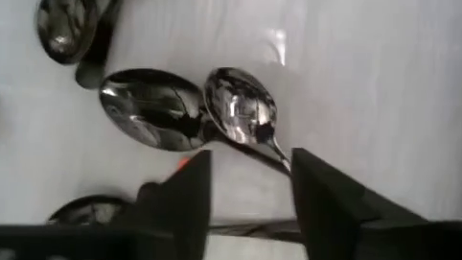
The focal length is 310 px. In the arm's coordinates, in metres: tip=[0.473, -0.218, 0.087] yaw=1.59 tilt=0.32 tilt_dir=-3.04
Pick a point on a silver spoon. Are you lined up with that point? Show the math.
Silver spoon: pixel (242, 99)
Spot straight below the gripper: (236, 135)
Error right in the image ~ 0.001 m
Error up in the image ~ 0.022 m
Image right, in the arm's axes = (cos(yaw), sin(yaw)) = (cos(1.59), sin(1.59)) = (-0.019, 1.000)
Image up, in the arm's axes = (-sin(yaw), cos(yaw)) = (-1.000, -0.019)
Move = error right * image right + error up * image up = 0.001 * (-0.019, 1.000) + 0.022 * (-1.000, -0.019) = (-0.022, 0.001) m
New position = tip + move = (0.473, -0.218) + (-0.022, 0.001) = (0.451, -0.217) m
Length of the move = sqrt((-0.022)**2 + 0.001**2) = 0.022 m
Lined up (within 0.02 m)? 0.022 >= 0.02, so no
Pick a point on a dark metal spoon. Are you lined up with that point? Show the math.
Dark metal spoon: pixel (150, 100)
Spot straight below the gripper: (236, 135)
Error right in the image ~ -0.048 m
Error up in the image ~ 0.022 m
Image right, in the arm's axes = (cos(yaw), sin(yaw)) = (cos(1.59), sin(1.59)) = (-0.019, 1.000)
Image up, in the arm's axes = (-sin(yaw), cos(yaw)) = (-1.000, -0.019)
Move = error right * image right + error up * image up = -0.048 * (-0.019, 1.000) + 0.022 * (-1.000, -0.019) = (-0.021, -0.048) m
New position = tip + move = (0.473, -0.218) + (-0.021, -0.048) = (0.452, -0.266) m
Length of the move = sqrt((-0.021)**2 + (-0.048)**2) = 0.052 m
Lined up (within 0.02 m)? 0.052 >= 0.02, so no
